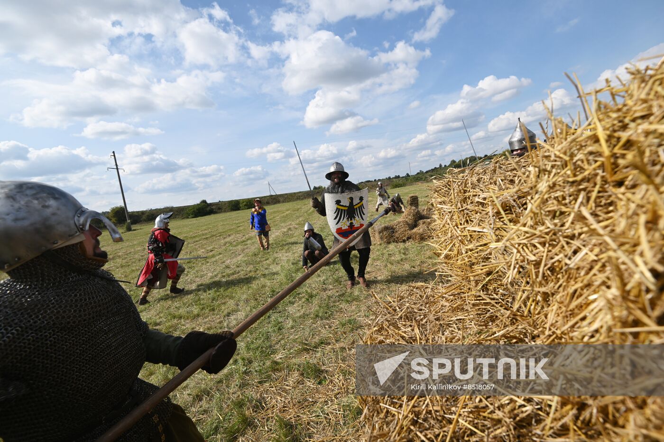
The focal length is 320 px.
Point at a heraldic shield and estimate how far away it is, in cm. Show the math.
Location: (346, 213)
Edge pixels: (338, 239), (353, 192)
Size in the image = √((353 − 338)² + (239 − 192)²) = 49 px
True size ≈ 63.9 cm
Depth = focal length × true size / size in the image = 320 × 63.9 / 49 = 417.3 cm
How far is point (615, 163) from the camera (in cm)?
141.9
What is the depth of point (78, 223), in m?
1.771
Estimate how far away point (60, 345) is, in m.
1.636
